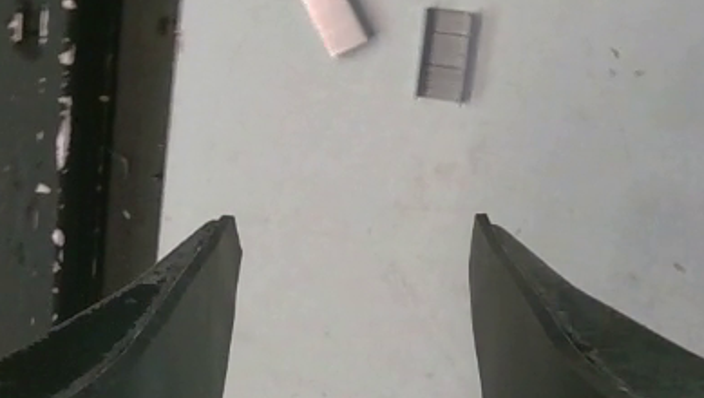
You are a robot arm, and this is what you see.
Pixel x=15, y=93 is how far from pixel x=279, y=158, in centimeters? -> 9.0
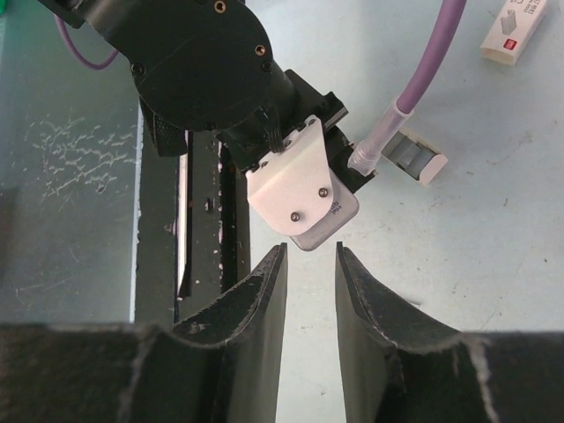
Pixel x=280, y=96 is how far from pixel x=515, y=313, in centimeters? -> 23.9
